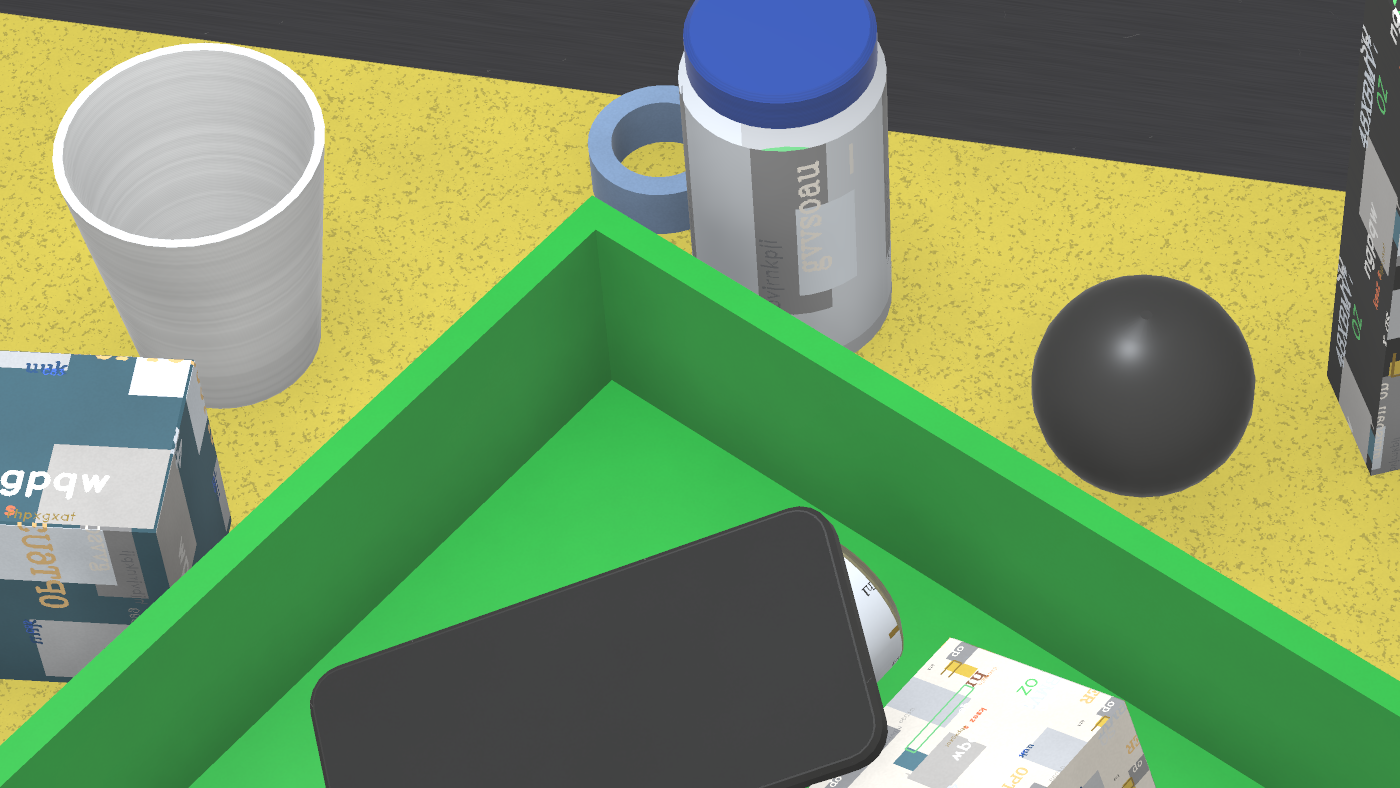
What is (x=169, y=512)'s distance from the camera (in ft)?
4.002

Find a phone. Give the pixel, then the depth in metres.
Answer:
(628, 679), 1.149 metres

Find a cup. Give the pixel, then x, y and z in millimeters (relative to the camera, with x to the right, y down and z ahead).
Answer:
[198, 178], at (-157, -67, 1336)

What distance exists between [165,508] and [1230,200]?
1.205 feet

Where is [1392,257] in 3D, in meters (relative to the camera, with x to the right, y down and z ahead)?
(0.197, -0.039, 1.217)

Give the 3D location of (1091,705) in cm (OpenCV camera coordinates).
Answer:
(10.2, 8.2, 111.7)

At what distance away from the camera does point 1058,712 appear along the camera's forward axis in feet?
3.672

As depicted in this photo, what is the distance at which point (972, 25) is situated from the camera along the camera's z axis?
97.03 inches

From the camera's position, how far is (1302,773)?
3.949ft

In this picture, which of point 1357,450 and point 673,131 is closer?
point 1357,450

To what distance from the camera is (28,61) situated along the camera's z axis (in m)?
1.429

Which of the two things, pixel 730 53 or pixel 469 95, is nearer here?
pixel 730 53

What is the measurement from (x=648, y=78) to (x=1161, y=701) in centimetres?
126.1

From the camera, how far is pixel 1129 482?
4.138ft

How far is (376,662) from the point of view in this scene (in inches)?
46.26

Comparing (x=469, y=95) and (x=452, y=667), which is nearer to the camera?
(x=452, y=667)

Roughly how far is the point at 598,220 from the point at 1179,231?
201mm

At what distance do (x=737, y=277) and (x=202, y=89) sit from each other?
175 mm

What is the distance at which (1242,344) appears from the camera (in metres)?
1.265
